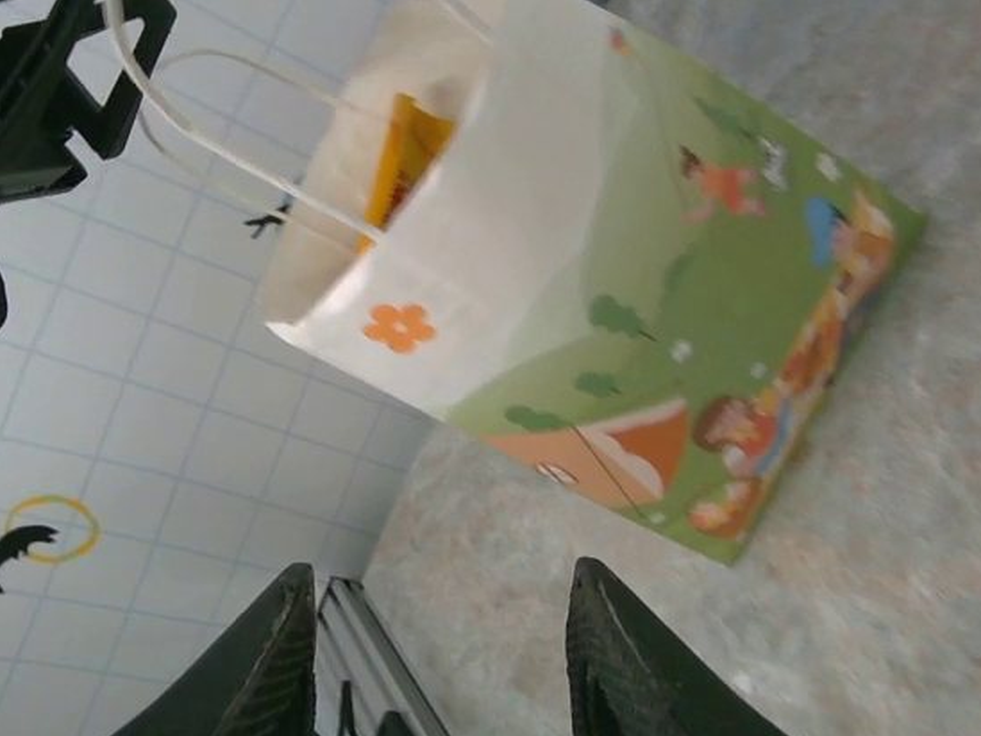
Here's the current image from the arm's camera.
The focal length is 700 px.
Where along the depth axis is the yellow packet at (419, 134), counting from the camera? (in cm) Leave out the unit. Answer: 38
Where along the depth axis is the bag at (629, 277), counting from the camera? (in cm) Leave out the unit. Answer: 25
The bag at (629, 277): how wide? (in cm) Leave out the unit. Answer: 17
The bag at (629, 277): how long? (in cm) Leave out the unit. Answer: 30
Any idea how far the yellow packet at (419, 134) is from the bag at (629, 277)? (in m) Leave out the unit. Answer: 0.17
